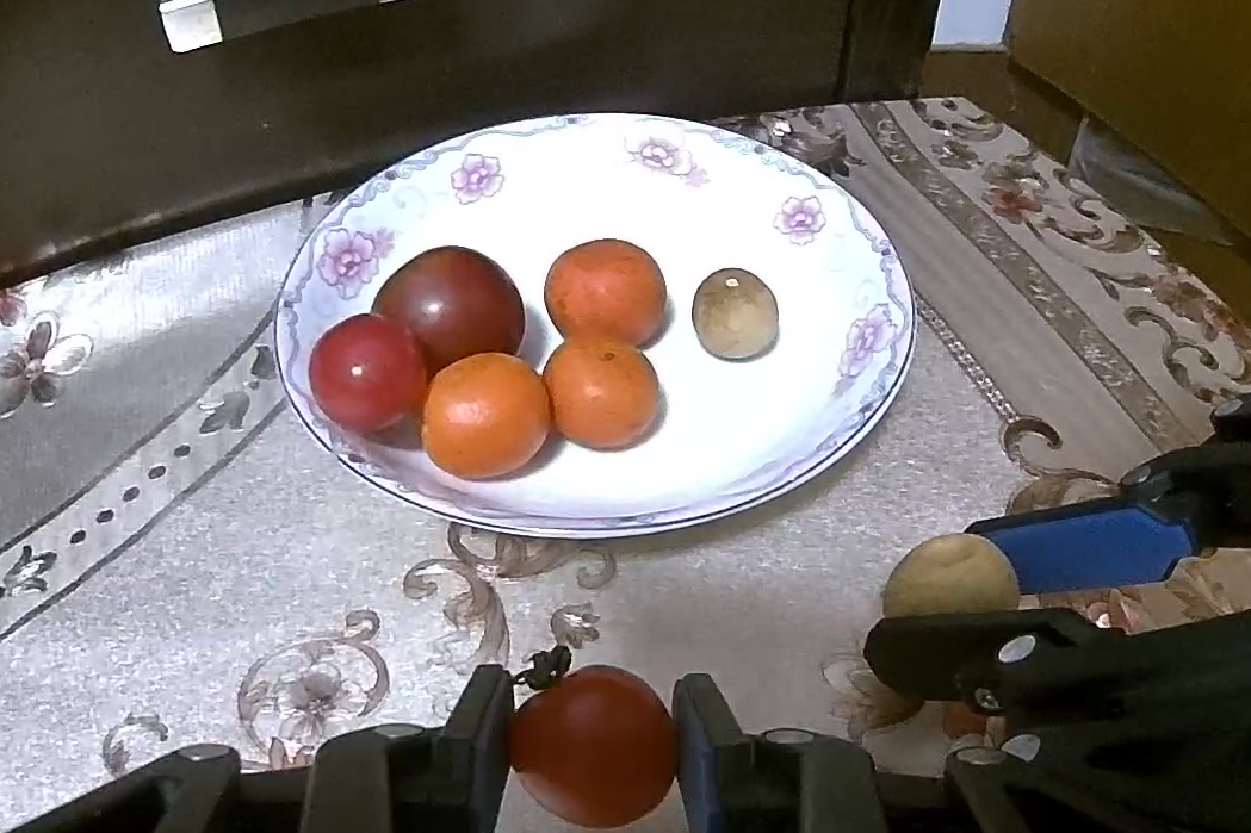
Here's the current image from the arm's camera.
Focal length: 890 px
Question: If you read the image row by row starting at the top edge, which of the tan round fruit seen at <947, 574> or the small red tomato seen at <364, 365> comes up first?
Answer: the small red tomato

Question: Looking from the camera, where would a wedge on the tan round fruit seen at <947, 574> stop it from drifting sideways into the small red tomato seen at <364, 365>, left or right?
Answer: left

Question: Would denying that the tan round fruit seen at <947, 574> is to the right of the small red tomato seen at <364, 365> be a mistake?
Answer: yes

